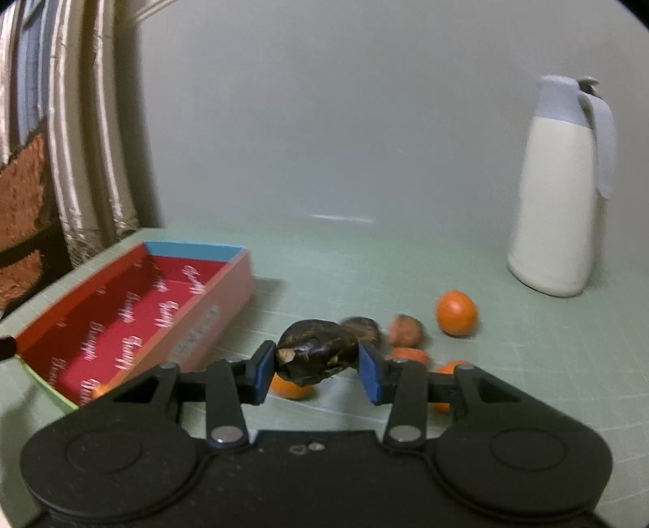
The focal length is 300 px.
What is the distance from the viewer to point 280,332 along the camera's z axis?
28.0cm

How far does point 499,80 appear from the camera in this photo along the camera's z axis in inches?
11.96

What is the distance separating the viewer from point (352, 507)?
0.038m

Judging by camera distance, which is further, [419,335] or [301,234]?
[301,234]

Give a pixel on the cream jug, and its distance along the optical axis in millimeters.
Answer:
(557, 190), 243 millimeters

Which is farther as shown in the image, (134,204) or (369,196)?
(134,204)

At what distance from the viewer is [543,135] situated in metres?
0.240

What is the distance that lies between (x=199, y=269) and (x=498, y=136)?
1.466 feet

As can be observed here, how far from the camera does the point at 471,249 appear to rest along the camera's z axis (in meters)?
0.414

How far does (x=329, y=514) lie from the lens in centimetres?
3.7

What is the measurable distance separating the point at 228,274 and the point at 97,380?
168 millimetres

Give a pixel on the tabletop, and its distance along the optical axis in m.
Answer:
[364,259], 0.402 m

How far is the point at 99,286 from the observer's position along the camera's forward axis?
28.5 centimetres

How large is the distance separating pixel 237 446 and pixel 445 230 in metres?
0.457

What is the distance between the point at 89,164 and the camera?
0.516 meters

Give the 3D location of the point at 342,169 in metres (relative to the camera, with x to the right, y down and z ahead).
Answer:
(0.039, -0.168, 0.458)

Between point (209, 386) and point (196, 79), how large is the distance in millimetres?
599

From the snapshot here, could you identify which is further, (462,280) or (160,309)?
(462,280)

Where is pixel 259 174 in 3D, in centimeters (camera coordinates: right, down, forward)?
(-10.4, -18.0, 51.3)

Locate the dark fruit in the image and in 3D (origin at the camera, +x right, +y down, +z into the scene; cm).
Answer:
[317, 350], at (0.0, 3.3, 12.9)
